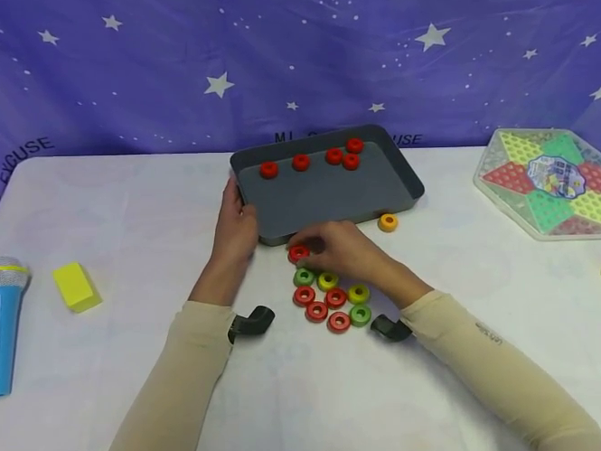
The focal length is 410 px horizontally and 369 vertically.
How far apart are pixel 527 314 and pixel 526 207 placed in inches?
7.85

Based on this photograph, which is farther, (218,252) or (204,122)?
(204,122)

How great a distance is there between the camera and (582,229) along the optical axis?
607 millimetres

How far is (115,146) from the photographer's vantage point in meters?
0.705

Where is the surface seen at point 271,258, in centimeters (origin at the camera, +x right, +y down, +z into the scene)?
(-3.9, 5.0, 59.0)

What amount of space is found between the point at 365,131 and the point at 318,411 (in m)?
0.473

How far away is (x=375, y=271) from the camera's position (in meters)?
0.472

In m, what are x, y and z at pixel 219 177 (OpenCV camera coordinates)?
(-0.130, -0.087, 0.691)

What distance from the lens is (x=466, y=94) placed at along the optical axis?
0.628 meters

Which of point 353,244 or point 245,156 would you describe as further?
point 245,156

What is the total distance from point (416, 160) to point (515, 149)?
18.5cm

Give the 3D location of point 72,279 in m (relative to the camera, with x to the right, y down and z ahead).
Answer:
(-0.276, 0.071, 0.554)

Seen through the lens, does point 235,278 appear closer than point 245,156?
Yes

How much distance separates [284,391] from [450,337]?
0.206m

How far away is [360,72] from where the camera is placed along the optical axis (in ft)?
1.872

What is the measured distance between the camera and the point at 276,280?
57.3cm

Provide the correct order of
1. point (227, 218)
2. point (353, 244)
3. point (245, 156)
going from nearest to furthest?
point (353, 244)
point (227, 218)
point (245, 156)

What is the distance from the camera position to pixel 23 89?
61.4cm

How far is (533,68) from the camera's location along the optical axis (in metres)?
0.575

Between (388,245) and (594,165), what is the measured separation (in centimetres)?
42.8

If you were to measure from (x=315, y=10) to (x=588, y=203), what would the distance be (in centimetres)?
54.3

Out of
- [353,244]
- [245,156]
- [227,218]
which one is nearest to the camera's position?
[353,244]

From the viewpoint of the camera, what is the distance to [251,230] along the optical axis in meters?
0.536
